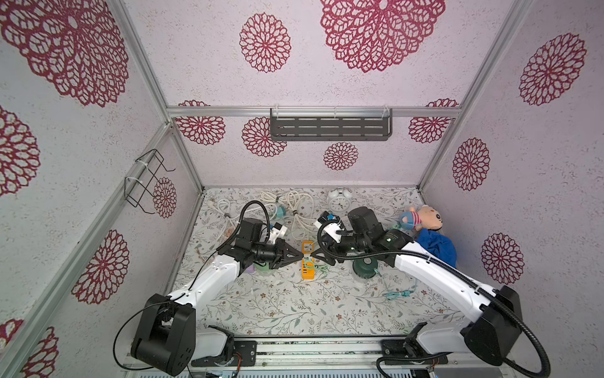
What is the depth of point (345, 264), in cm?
95.8
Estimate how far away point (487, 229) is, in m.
0.857
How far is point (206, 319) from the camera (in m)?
0.828
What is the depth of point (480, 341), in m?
0.438
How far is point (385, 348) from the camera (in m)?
0.766
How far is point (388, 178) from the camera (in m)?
1.255
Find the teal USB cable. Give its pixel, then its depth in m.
(391, 295), 0.868 m
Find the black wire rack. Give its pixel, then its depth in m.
(141, 189), 0.775 m
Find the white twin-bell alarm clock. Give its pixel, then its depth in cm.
(339, 202), 107.6 cm
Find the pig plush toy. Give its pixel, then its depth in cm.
(427, 218), 101.4 cm
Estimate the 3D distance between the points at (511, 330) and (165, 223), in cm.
113.2
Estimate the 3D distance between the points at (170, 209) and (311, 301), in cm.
71.0
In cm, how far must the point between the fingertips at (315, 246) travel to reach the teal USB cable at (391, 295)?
36.9
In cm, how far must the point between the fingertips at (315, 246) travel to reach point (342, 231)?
13.0
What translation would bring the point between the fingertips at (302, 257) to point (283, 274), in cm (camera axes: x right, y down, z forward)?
-7.3, 10.1, 16.2
